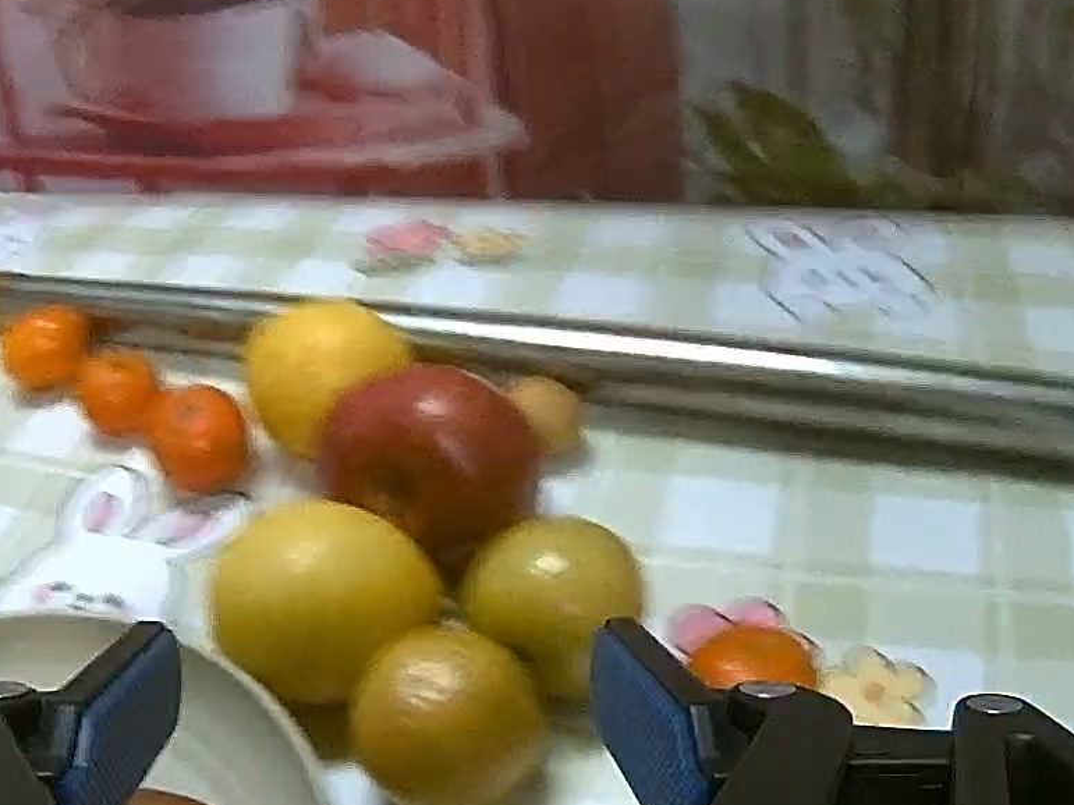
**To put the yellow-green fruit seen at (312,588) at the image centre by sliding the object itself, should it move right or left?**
Right.

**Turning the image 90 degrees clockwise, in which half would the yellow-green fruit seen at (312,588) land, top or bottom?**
Top.

